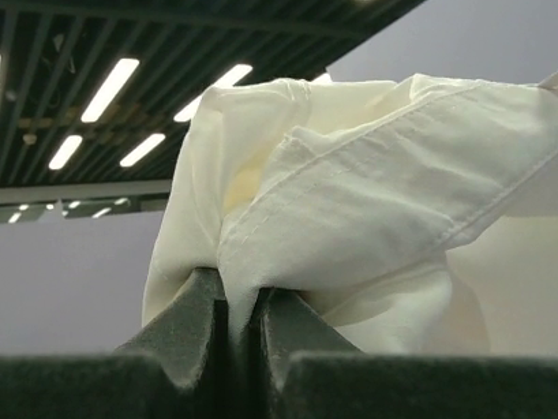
> Let me know the depth of the white shirt at pixel [385, 193].
116 mm.
> Please report the distance between the lens and the point at [420, 142].
122 mm.
> Would you say the point at [14, 269] or the point at [313, 101] is farther from the camera?
The point at [14, 269].
> What's the camera's distance to the point at [52, 71]?
2997 mm.
> Are the camera and the point at [476, 285] more than 400 mm apart? Write 1 for yes and 0 for no.
0
